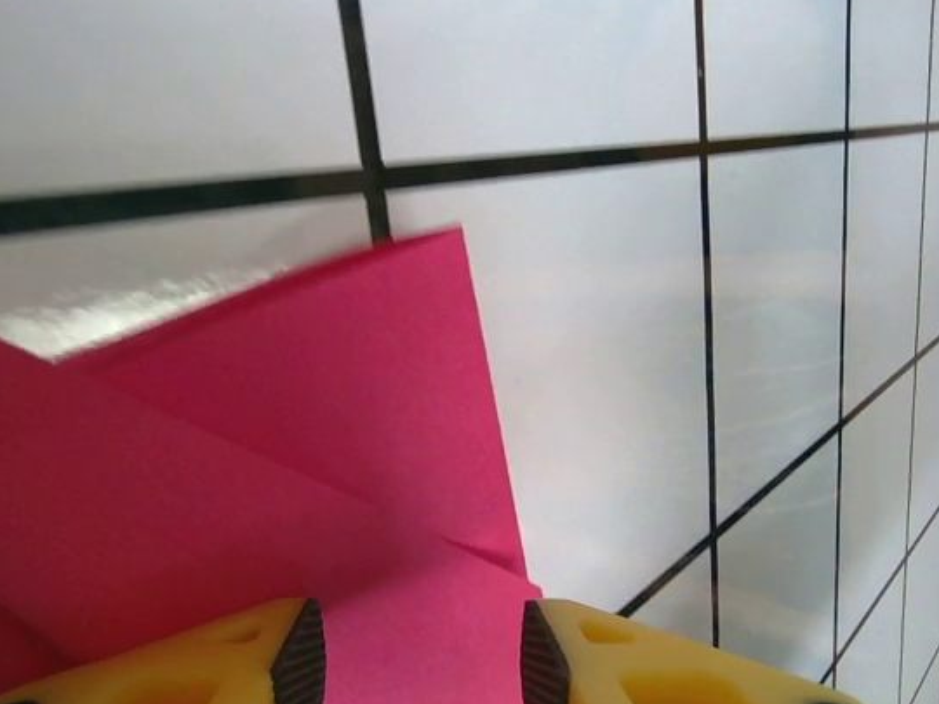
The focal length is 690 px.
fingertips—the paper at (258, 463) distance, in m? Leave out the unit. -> 0.032
